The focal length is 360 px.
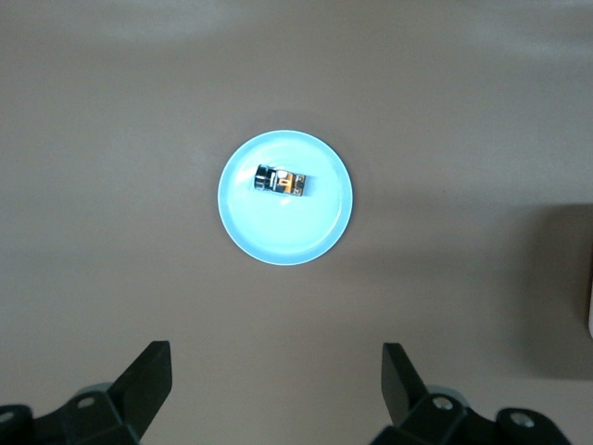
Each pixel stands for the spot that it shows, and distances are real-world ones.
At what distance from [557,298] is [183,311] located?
1.788 ft

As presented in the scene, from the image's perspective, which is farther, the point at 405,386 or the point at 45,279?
the point at 45,279

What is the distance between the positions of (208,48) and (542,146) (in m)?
0.477

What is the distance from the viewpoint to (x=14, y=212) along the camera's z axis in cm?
53.9

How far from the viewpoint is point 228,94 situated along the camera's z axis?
1.641ft

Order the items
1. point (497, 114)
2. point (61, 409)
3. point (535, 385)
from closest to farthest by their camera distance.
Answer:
point (61, 409) < point (497, 114) < point (535, 385)

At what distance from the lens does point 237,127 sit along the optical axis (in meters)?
0.505

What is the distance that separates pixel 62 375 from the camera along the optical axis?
1.859 ft

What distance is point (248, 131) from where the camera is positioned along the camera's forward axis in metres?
0.505

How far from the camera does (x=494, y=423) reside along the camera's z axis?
0.101 metres

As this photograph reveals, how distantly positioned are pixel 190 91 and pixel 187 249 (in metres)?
0.226

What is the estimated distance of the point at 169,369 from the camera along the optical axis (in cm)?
14.9

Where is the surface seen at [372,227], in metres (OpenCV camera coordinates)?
(0.105, 0.002, 0.511)

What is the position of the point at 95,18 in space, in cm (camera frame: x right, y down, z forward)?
(-28.5, -29.2, 49.8)

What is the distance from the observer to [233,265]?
52.9 centimetres

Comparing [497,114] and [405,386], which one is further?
[497,114]

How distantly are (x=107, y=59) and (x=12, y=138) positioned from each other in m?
0.185
